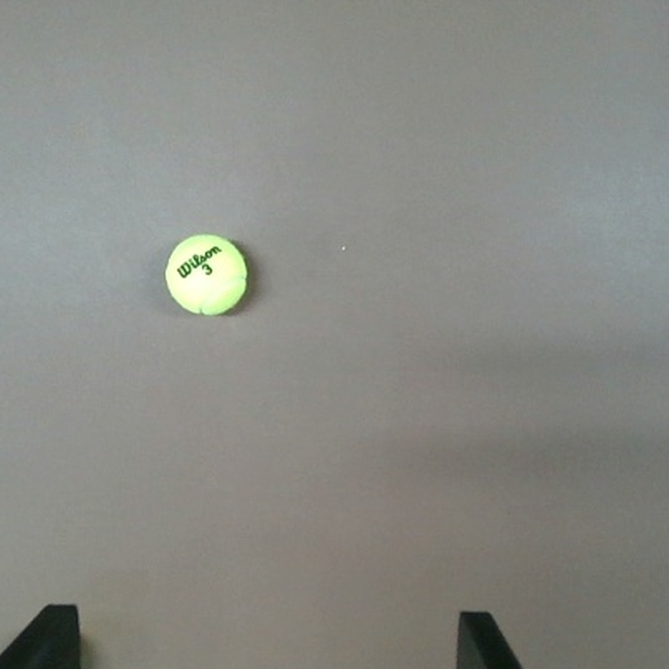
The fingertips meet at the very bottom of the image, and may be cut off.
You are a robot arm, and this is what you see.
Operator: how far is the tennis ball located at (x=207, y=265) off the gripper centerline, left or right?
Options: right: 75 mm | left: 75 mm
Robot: left: 75 mm
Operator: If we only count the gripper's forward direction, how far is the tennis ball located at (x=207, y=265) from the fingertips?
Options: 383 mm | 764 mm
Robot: 383 mm
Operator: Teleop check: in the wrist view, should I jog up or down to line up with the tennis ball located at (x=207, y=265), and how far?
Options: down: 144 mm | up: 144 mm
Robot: up: 144 mm
